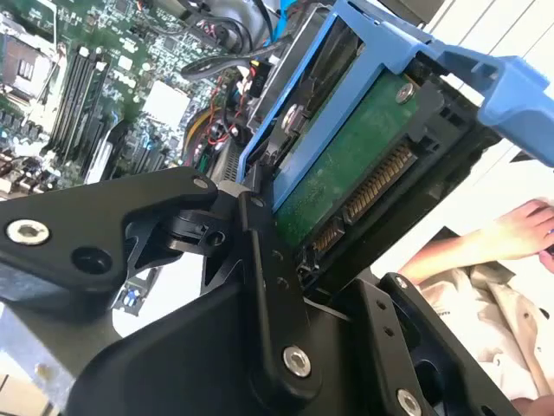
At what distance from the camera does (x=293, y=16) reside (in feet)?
1.000

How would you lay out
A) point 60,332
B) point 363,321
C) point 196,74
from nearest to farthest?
1. point 60,332
2. point 363,321
3. point 196,74

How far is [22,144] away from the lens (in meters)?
0.455

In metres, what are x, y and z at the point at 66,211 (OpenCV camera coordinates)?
(-0.044, 0.001, 0.072)

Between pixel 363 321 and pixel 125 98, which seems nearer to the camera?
pixel 363 321

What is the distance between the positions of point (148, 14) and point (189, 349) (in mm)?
419

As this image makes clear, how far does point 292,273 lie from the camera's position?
0.286 feet

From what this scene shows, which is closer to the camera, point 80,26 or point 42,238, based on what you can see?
point 42,238

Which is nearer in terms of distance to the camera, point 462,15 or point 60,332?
point 60,332

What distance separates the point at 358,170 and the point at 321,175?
1.7 centimetres

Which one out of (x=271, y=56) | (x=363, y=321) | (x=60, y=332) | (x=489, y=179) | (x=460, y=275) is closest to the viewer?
(x=60, y=332)

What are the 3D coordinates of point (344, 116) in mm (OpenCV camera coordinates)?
(22, -29, 110)

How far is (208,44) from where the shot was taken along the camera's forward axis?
1.294 ft

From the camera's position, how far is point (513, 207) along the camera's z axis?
0.645 meters

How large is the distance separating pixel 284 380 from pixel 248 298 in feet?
0.071

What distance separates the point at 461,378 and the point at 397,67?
0.084 metres

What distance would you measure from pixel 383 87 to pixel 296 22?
242 millimetres

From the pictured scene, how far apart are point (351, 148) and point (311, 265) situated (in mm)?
38

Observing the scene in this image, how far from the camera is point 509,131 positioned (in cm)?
6.7

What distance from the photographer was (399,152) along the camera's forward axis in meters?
0.090

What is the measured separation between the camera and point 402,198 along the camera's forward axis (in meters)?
0.091

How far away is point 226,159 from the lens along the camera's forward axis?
0.376 m

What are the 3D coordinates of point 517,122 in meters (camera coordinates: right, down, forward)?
(0.046, -0.016, 0.065)
